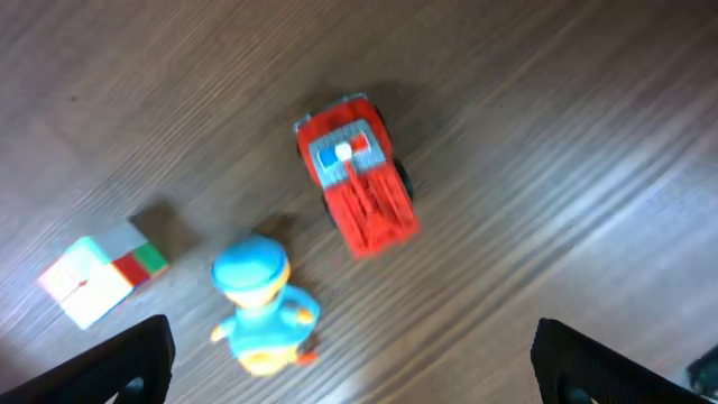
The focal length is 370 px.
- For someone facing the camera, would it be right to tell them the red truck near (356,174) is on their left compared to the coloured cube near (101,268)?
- yes
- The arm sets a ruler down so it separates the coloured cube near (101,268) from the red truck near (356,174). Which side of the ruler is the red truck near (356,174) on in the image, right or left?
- right
